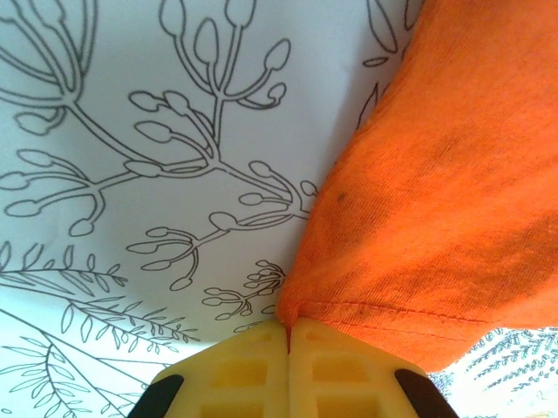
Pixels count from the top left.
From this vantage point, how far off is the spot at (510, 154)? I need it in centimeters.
I'd say 7.1 centimeters.
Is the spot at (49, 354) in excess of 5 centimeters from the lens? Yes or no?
Yes.
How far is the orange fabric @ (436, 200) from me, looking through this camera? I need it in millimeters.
Roughly 74 millimeters from the viewpoint.
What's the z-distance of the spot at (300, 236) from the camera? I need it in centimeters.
It's 7.5 centimeters away.
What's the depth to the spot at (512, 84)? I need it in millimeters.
Looks like 62 millimeters.
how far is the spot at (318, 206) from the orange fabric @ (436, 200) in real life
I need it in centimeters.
They're about 2.6 centimeters apart.
